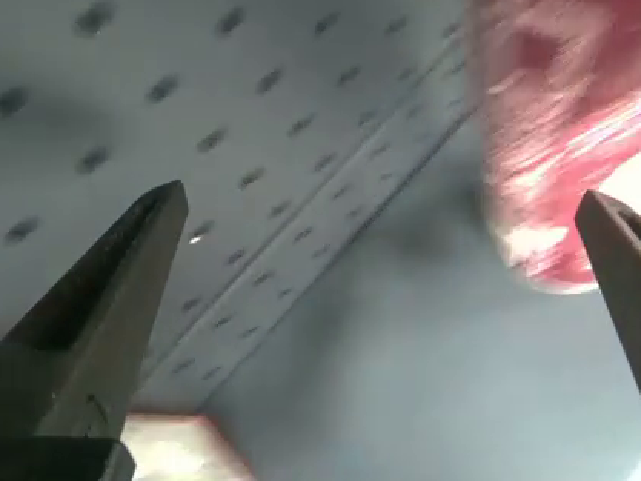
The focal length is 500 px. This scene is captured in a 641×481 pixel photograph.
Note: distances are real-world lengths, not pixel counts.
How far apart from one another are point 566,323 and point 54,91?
0.203 m

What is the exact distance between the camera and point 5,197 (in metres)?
0.117

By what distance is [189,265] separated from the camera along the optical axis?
0.177m

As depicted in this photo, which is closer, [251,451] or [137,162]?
[137,162]

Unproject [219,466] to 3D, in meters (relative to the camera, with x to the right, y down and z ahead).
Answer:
(-0.043, 0.096, 0.216)

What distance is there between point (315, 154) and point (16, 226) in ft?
0.329

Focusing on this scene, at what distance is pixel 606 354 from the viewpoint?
0.203 m

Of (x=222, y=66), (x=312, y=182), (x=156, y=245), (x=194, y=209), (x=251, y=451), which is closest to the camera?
(x=156, y=245)

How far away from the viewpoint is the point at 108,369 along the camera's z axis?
90mm

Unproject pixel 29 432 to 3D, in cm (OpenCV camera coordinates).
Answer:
(-3.9, 2.6, 6.9)

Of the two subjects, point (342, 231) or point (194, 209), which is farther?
point (342, 231)

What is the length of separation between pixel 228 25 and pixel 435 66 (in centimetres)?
10.8

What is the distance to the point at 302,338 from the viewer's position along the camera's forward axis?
0.242 metres

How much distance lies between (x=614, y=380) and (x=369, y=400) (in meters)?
0.101

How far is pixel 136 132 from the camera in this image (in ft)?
0.428

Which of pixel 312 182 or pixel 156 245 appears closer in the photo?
pixel 156 245

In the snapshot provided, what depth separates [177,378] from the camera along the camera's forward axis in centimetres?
21.6

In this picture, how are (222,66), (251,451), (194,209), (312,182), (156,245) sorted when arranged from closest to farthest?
(156,245) → (222,66) → (194,209) → (312,182) → (251,451)

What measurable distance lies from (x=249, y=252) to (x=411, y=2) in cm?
10.8

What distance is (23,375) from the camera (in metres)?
0.076

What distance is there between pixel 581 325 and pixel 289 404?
0.133 meters

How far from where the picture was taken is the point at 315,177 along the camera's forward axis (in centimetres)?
19.7

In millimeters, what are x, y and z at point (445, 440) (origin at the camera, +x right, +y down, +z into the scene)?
(52, 83, 209)
